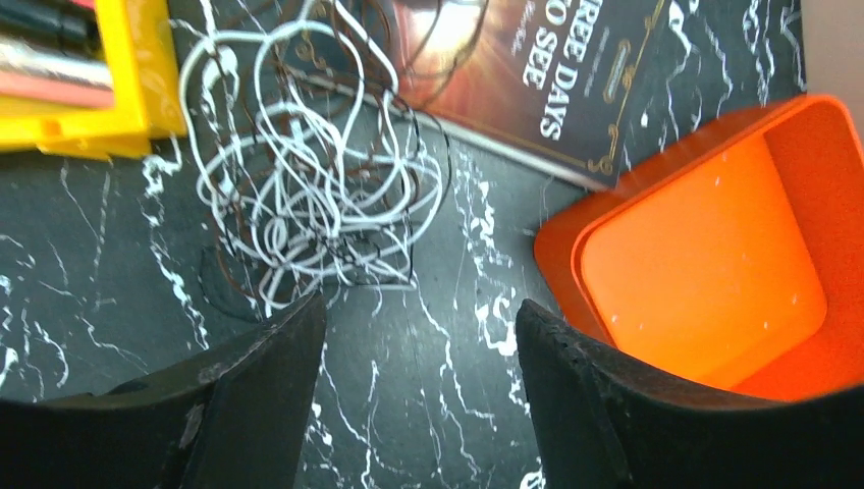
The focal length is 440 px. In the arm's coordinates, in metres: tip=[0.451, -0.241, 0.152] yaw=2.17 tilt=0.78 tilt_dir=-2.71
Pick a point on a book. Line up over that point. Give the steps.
Book: at (520, 70)
Where the gripper would land: (386, 253)
Error right in the image ≈ 0.079 m
Error up in the image ≈ 0.111 m
Image right, in the arm's axes = (cos(yaw), sin(yaw)) = (cos(2.17), sin(2.17)) = (-0.564, 0.826)
Image up, in the arm's axes = (-sin(yaw), cos(yaw)) = (-0.826, -0.564)
Move = error right · image right + error up · image up = 0.079 · (-0.564, 0.826) + 0.111 · (-0.826, -0.564) = (-0.136, 0.003) m
New position = tip + move = (0.451, -0.241) + (-0.136, 0.003) = (0.315, -0.238) m
Distance to move = √((-0.136)² + 0.003²) = 0.136 m
Lined up already (within 0.02 m)? 0.136 ≥ 0.02, so no
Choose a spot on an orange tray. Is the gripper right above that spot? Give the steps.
Orange tray: at (700, 262)
Where the gripper would land: (386, 253)
Error right in the image ≈ 0.221 m
Error up in the image ≈ -0.009 m
Image right, in the arm's axes = (cos(yaw), sin(yaw)) = (cos(2.17), sin(2.17)) = (-0.564, 0.826)
Image up, in the arm's axes = (-sin(yaw), cos(yaw)) = (-0.826, -0.564)
Move = error right · image right + error up · image up = 0.221 · (-0.564, 0.826) + (-0.009) · (-0.826, -0.564) = (-0.117, 0.188) m
New position = tip + move = (0.451, -0.241) + (-0.117, 0.188) = (0.334, -0.053) m
Distance to move = √((-0.117)² + 0.188²) = 0.221 m
Lined up (within 0.02 m)? 0.221 ≥ 0.02, so no
